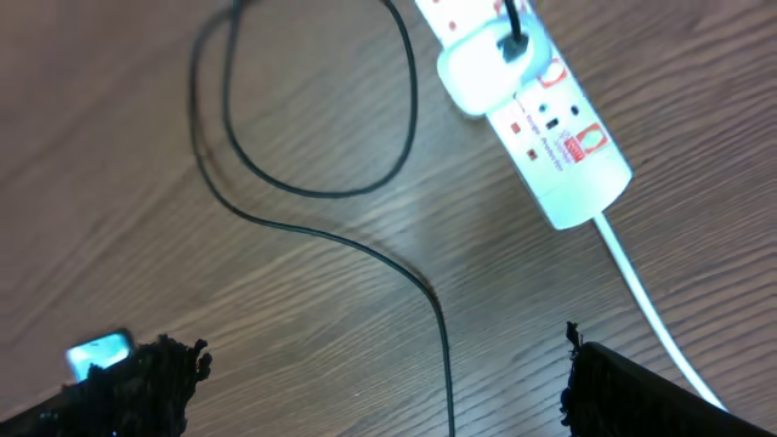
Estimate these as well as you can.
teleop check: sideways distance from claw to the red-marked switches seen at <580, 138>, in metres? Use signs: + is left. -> -0.134
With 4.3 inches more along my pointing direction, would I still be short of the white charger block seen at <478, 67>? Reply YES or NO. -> YES
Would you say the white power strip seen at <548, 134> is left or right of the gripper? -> right
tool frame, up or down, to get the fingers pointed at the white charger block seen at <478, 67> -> up
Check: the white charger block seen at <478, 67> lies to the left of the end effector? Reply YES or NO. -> NO
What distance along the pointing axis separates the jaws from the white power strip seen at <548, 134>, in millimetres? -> 205
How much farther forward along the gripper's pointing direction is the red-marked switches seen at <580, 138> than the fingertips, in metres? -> 0.199
